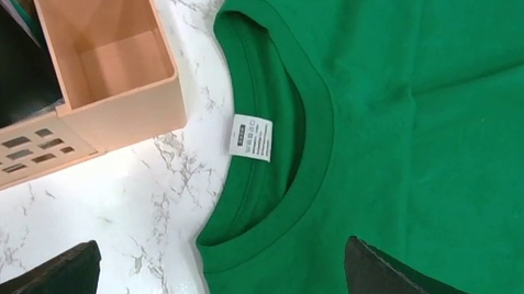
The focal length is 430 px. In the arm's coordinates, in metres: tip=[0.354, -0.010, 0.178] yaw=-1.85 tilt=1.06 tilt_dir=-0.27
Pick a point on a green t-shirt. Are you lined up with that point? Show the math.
Green t-shirt: pixel (402, 58)
Where the gripper would land if lowered vertically: (226, 265)
Error right in the picture ≈ 0.135 m
Error up in the picture ≈ 0.154 m
Picture right, in the arm's axes = (cos(yaw), sin(yaw)) = (cos(-1.85), sin(-1.85)) = (-0.276, -0.961)
Picture up, in the arm's axes = (-sin(yaw), cos(yaw)) = (0.961, -0.276)
Move = error right × picture right + error up × picture up = 0.135 × (-0.276, -0.961) + 0.154 × (0.961, -0.276) = (0.111, -0.172) m
Goal = tip + move = (0.354, -0.010) + (0.111, -0.172) = (0.465, -0.182) m
Distance to move = √(0.111² + (-0.172)²) = 0.205 m
Lined up (within 0.02 m)? 0.205 ≥ 0.02, so no
